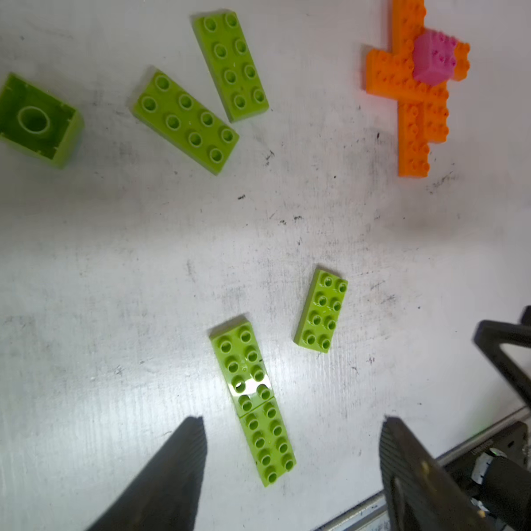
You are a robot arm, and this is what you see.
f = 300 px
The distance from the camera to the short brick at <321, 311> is 254 mm.
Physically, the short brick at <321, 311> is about 62 mm in length.
